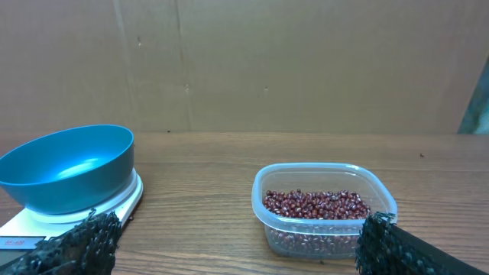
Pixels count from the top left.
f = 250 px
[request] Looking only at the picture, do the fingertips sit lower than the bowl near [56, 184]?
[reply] yes
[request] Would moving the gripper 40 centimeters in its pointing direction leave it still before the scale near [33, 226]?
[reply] no
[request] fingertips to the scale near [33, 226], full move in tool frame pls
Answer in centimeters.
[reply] left by 27.4 centimeters; down by 17.0 centimeters; forward by 17.0 centimeters
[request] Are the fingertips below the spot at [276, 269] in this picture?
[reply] no
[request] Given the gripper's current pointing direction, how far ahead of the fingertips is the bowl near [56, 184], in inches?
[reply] 6.2 inches
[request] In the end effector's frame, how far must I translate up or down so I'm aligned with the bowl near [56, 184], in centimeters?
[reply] down by 9.5 centimeters
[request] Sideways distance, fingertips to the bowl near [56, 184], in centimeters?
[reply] left by 21.2 centimeters
